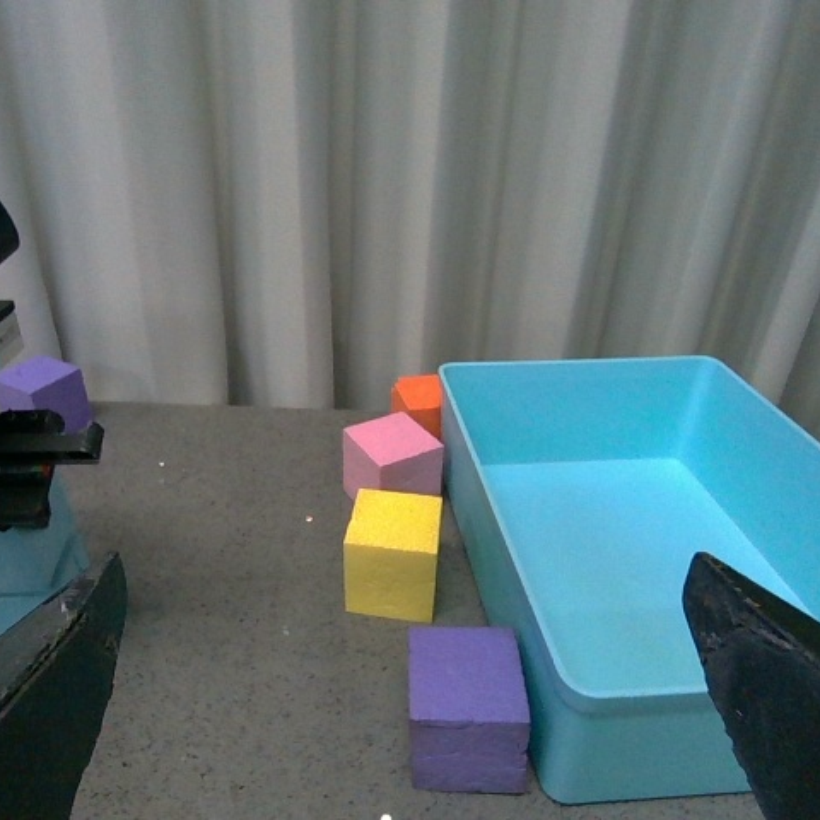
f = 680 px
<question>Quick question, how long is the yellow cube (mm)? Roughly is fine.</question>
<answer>84 mm</answer>
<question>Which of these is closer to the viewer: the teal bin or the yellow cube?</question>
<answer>the yellow cube</answer>
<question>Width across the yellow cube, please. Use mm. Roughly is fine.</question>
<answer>60 mm</answer>
